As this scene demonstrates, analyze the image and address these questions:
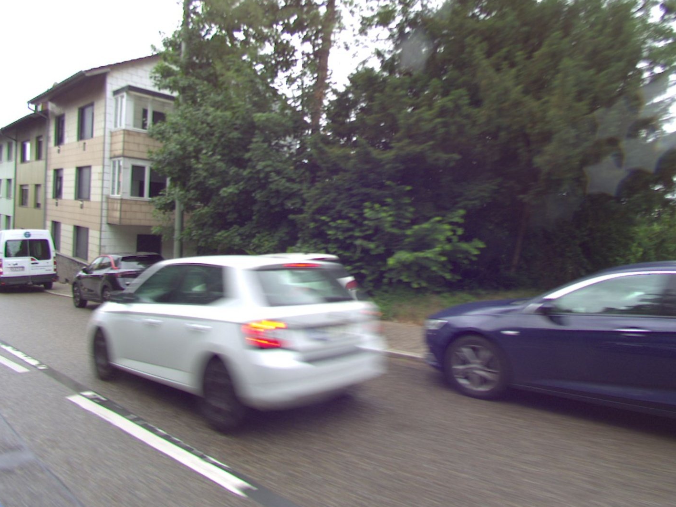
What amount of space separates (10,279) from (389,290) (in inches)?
791

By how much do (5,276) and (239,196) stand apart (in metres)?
11.6

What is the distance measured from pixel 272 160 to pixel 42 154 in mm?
21296

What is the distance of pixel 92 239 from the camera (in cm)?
2080

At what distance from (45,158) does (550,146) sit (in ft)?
87.4

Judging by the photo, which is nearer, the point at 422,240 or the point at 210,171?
the point at 422,240

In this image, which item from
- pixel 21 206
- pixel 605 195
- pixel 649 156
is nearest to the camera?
pixel 649 156

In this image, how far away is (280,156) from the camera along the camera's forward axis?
12.8 m

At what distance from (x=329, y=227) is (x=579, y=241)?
11.5 m

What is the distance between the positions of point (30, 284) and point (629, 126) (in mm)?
21067

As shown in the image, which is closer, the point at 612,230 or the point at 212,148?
the point at 212,148

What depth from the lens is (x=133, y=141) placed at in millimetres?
19294

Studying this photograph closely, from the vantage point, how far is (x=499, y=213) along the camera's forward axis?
14995 mm

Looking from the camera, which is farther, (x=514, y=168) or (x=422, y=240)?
(x=514, y=168)

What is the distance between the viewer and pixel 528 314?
15.5 ft

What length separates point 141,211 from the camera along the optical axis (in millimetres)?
19792

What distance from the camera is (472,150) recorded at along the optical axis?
36.6ft

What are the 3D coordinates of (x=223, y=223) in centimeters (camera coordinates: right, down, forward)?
(-357, -91, 1487)

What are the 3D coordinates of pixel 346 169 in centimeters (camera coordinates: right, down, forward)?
(21, -204, 1183)

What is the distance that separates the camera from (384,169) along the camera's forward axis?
9752 millimetres

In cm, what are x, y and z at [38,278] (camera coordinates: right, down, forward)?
(-1216, 100, 1949)

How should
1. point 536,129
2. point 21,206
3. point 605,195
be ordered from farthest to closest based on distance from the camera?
point 21,206
point 605,195
point 536,129

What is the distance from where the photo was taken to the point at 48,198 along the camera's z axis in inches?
1031
